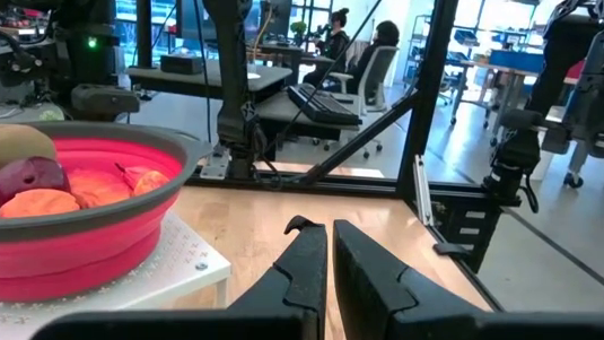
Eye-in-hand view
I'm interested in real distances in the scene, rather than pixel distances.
The distance separating the spot at (x=600, y=177) and the spot at (x=70, y=78) is roughly 204.9 inches.
Of the pair the spot at (x=499, y=244) and the spot at (x=131, y=184), the one farther out is the spot at (x=499, y=244).
Relative to the camera, the spot at (x=364, y=210) sits at a depth of 29.2 inches.
From where the picture was taken, the spot at (x=600, y=177) is about 163.1 inches away.
As the crow flies, the spot at (x=364, y=210) to the spot at (x=201, y=192) is 12.9 inches.
Of the spot at (x=70, y=78) and the spot at (x=201, y=192), the one in front from the camera's view is the spot at (x=70, y=78).
The vector from the spot at (x=499, y=244) to the spot at (x=10, y=235) has a length of 110.3 inches.
